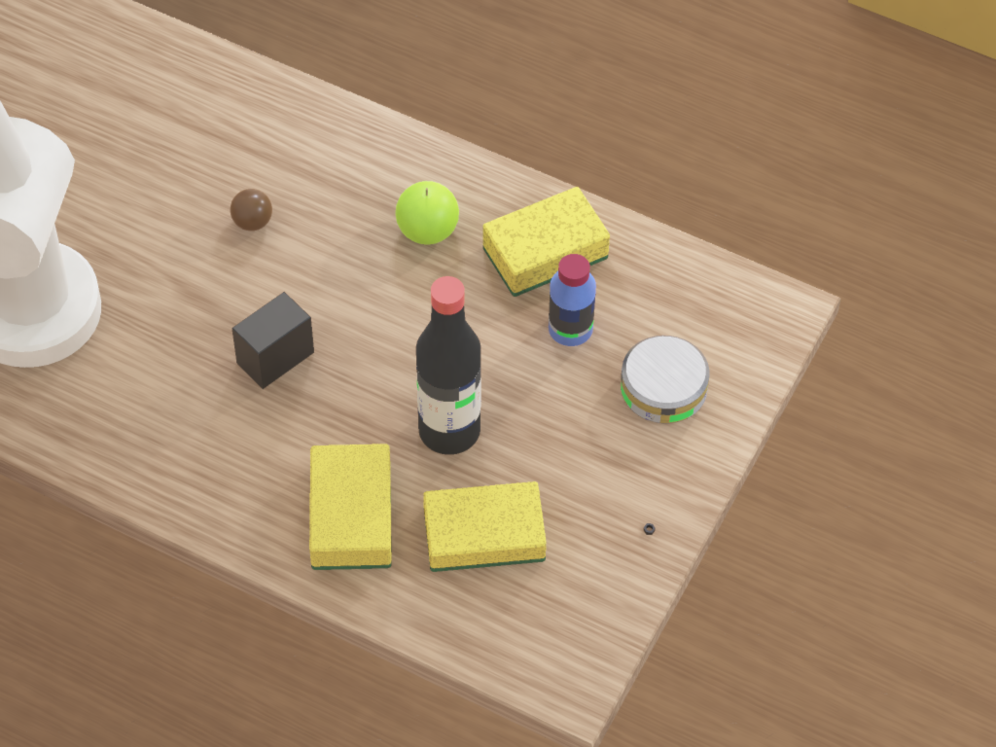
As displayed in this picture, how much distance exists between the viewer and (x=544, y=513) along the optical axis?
2.366 metres

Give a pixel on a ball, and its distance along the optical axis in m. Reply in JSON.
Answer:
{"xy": [251, 209], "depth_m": 2.512}

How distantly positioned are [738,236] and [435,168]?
0.998 metres

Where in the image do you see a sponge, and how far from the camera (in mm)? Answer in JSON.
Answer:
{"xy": [350, 507], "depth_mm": 2324}

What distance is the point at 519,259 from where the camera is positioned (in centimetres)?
247.9

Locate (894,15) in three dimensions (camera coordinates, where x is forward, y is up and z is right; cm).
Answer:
(371.5, 53.2, 58.8)

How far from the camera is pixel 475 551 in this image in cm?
230.7

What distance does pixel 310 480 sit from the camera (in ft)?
7.679

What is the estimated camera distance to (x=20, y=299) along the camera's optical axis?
2.399m

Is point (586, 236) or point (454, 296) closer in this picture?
point (454, 296)

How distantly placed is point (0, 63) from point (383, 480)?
685 millimetres

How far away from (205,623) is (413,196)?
2.869 ft

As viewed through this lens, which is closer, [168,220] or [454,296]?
[454,296]

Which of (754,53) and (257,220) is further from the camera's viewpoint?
(754,53)

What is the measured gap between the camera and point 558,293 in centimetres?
241.1

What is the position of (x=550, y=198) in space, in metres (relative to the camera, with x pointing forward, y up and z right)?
(2.521, 0.176, 0.052)

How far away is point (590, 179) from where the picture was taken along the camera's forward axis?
140.11 inches

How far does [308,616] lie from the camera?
2.318 metres

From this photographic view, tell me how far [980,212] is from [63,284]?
1564 millimetres
